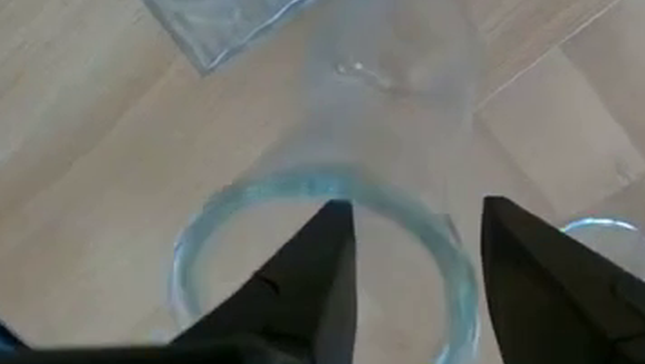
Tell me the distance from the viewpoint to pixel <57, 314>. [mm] About 305 millimeters from the camera.
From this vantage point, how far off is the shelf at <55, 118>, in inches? Maybe 10 inches.
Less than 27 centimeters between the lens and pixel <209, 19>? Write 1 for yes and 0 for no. 1
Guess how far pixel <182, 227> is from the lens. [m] That's 0.27 meters.
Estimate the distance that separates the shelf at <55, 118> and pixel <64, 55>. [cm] roughly 3 centimeters
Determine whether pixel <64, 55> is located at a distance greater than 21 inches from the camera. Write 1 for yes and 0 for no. 0
